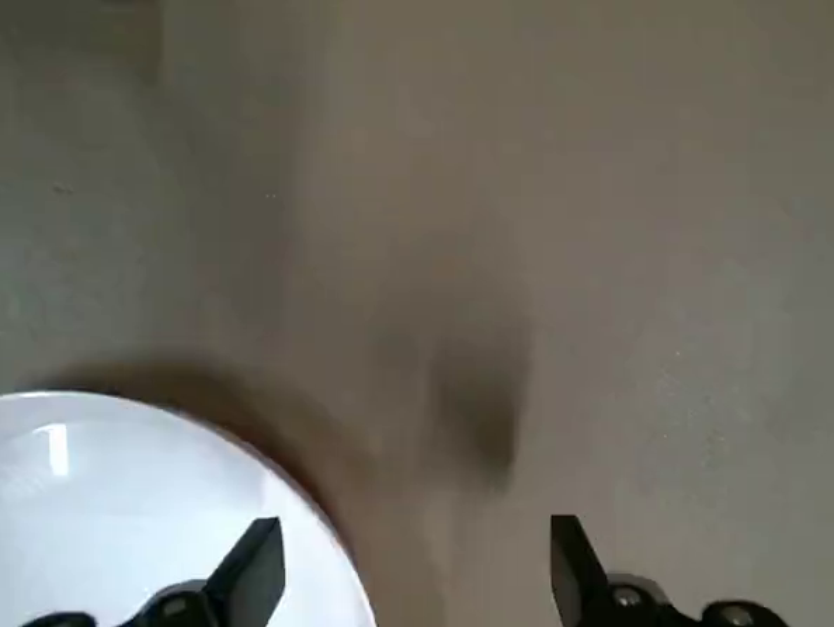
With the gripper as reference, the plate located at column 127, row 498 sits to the left.
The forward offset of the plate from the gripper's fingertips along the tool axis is 2.4 centimetres.
